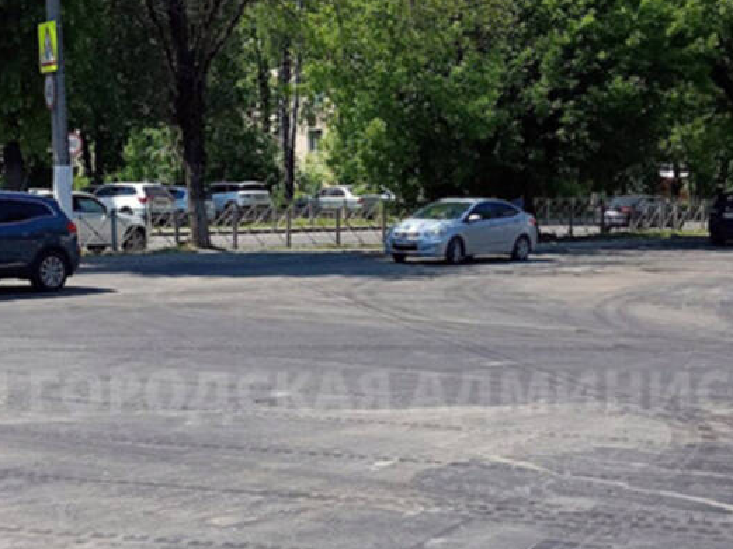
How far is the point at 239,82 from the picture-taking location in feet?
207

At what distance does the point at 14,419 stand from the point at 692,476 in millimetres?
5195

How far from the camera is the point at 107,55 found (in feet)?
155

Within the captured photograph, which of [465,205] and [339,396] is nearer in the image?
[339,396]

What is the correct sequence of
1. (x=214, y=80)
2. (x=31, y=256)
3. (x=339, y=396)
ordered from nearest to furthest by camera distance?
1. (x=339, y=396)
2. (x=31, y=256)
3. (x=214, y=80)

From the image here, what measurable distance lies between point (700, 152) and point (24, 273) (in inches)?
1621

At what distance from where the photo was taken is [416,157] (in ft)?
127

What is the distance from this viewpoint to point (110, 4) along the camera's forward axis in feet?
119

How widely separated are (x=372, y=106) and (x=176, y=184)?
83.2 feet

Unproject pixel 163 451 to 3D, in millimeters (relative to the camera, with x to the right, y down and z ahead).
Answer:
(-1415, 1231, 9416)

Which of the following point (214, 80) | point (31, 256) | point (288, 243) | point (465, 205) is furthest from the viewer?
point (214, 80)

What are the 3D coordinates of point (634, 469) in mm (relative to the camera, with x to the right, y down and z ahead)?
(1759, 1288, 9023)

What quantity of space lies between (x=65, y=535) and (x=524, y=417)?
4701 mm

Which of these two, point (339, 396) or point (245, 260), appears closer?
point (339, 396)

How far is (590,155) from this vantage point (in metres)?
39.9

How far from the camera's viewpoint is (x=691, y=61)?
40377 mm

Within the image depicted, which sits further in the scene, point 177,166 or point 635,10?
point 177,166

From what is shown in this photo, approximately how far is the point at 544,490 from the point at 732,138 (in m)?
51.0

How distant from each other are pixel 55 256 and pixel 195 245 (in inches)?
491

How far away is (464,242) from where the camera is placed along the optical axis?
30.2 meters

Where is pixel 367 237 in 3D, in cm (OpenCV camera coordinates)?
(0, -106, 4082)

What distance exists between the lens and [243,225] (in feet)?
137

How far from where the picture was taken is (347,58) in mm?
38284
